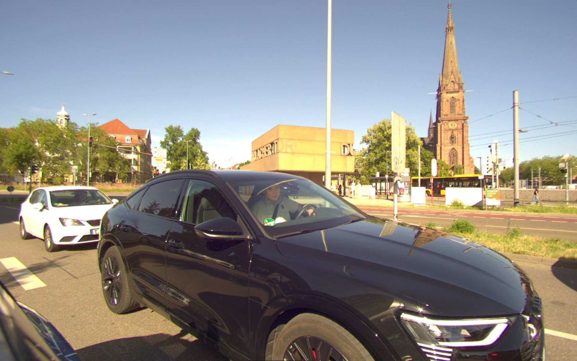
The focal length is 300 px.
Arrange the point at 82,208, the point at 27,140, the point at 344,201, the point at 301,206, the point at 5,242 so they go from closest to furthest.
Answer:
the point at 344,201 < the point at 301,206 < the point at 82,208 < the point at 5,242 < the point at 27,140

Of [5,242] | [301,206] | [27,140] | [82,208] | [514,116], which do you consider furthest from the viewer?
[27,140]

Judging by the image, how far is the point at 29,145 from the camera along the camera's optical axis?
226 feet

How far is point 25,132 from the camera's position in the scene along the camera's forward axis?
258 feet

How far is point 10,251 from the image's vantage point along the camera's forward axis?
6883 millimetres

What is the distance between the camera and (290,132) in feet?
104

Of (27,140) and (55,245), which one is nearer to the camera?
(55,245)

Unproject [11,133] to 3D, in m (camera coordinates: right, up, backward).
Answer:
(-70.13, 11.49, -77.14)

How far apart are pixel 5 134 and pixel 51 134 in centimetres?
1167

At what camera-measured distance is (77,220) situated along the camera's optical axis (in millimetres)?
6538

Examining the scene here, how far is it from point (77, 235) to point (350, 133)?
101 feet

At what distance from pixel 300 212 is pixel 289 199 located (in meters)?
0.20

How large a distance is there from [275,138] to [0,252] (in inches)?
1048

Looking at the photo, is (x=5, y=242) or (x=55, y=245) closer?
(x=55, y=245)

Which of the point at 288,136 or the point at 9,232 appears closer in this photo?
the point at 9,232

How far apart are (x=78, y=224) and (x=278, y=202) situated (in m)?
5.54

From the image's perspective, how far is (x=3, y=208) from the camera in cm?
2003

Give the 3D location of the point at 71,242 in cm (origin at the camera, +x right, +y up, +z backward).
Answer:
(-456, -132, -644)

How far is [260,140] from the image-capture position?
38008 mm

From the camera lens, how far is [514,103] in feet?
60.2

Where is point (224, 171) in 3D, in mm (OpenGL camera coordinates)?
(-615, 86, -3087)

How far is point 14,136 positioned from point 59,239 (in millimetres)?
95437

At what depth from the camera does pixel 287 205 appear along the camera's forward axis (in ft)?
11.7
